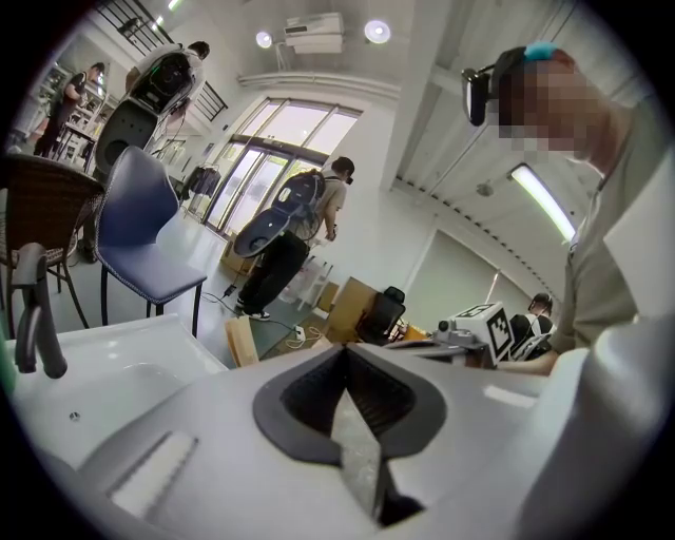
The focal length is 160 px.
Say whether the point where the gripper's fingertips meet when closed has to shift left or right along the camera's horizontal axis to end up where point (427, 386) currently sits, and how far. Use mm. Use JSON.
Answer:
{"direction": "right", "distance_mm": 33}

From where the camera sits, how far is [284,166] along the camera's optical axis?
3115 millimetres

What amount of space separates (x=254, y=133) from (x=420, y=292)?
5.50m

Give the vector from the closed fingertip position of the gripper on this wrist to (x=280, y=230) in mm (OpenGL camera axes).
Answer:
(-424, 314, -930)

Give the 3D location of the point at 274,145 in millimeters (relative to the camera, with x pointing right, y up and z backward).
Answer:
(-1578, 2961, -3104)

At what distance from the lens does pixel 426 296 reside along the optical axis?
257.9cm

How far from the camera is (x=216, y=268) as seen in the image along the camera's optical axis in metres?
1.76

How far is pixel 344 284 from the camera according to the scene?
2628mm

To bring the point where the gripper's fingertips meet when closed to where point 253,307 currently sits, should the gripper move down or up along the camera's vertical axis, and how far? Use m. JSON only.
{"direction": "down", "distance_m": 0.292}

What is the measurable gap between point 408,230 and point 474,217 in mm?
1222

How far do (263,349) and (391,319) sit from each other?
73.38 inches

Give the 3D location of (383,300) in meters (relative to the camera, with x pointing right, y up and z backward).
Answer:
(0.654, -0.488, -2.370)

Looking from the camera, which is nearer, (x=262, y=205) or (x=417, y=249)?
(x=417, y=249)

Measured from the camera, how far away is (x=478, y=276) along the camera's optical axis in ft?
8.29

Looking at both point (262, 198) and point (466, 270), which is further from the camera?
point (262, 198)

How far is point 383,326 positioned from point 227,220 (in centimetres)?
390.4

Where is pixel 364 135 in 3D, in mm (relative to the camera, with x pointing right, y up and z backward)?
(478, 2682, -2654)

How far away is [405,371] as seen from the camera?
0.07 metres

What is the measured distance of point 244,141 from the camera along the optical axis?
321.1cm

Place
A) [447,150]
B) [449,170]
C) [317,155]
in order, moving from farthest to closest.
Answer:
1. [317,155]
2. [449,170]
3. [447,150]

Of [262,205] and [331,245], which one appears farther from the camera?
[262,205]

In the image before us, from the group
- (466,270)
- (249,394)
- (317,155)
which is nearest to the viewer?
(249,394)

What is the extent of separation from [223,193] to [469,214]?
5312 millimetres

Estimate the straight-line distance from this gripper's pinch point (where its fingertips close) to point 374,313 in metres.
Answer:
2.38

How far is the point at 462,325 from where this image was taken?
0.18 meters

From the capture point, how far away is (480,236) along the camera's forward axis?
2.33 metres

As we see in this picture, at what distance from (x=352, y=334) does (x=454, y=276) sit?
6.838 feet
